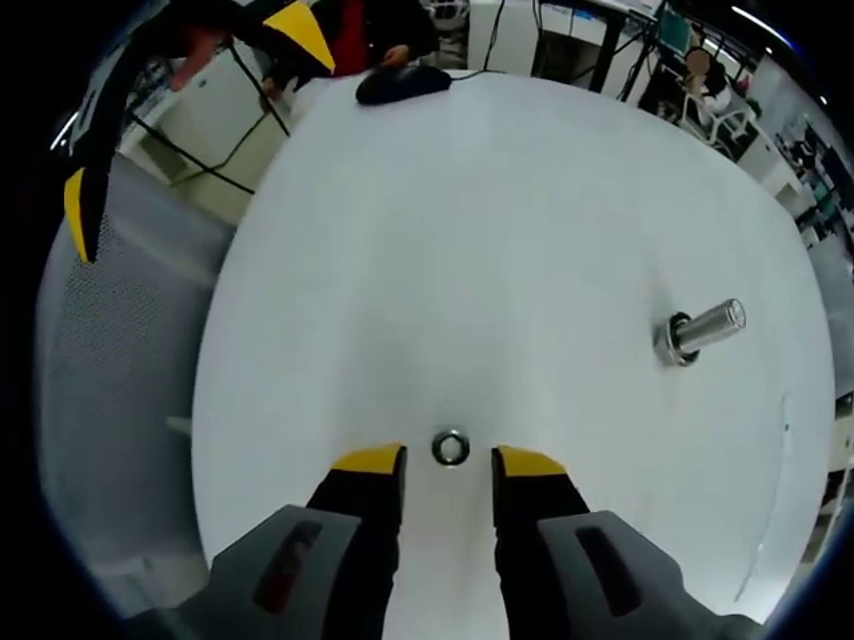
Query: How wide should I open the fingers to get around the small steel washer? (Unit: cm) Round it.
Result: About 2 cm.
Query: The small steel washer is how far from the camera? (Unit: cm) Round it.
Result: About 13 cm.
